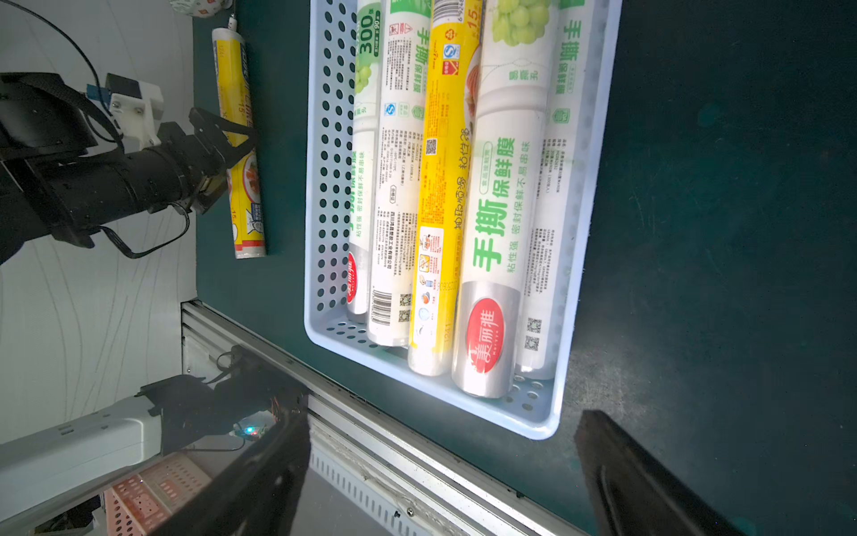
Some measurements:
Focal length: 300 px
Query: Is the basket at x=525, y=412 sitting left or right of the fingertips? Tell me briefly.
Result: Right, no doubt.
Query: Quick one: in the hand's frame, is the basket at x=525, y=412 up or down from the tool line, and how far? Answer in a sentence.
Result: The gripper should go 9.9 cm down.
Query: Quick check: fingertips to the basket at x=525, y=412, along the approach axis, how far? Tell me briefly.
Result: Around 8.8 cm forward.
